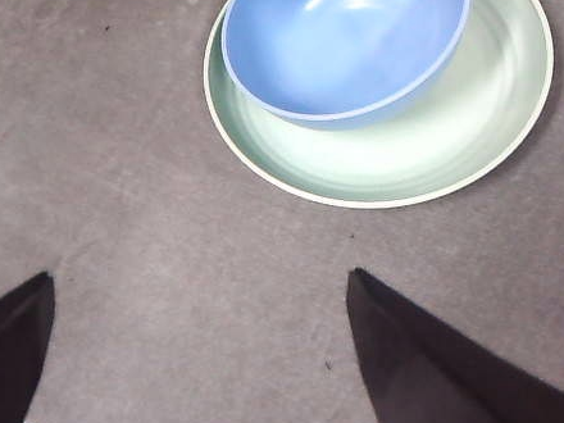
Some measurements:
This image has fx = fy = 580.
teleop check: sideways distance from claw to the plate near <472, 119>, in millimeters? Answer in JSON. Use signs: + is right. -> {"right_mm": 155}
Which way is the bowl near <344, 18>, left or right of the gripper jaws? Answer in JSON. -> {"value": "right"}
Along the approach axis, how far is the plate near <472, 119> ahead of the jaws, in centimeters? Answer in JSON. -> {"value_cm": 21.2}
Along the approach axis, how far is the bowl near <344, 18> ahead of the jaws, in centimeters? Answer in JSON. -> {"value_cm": 28.0}
